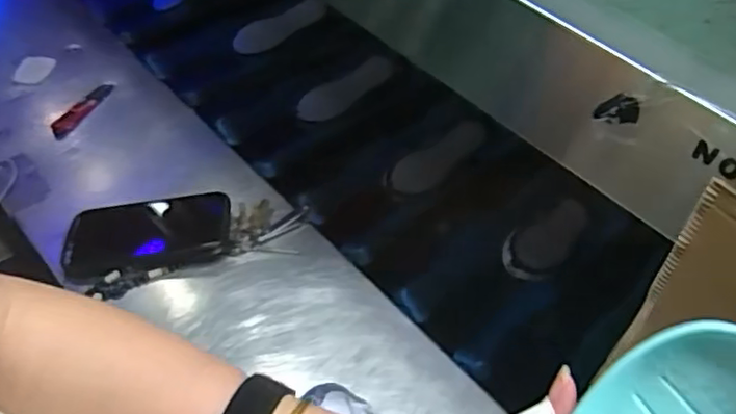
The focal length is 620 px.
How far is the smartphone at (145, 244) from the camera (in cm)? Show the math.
Opposite edges: (61, 251), (230, 217)
True size across the line of sight ≈ 19.0 cm
Apparent size = √((230 − 61)² + (251 − 217)²) = 172 px
Depth = focal length × true size ÷ apparent size = 620 × 19.0 ÷ 172 = 68.5 cm
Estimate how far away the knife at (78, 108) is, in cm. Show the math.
Opposite edges: (53, 136), (113, 84)
True size across the line of sight ≈ 10.6 cm
Apparent size = √((113 − 53)² + (136 − 84)²) = 79 px
Depth = focal length × true size ÷ apparent size = 620 × 10.6 ÷ 79 = 83.2 cm
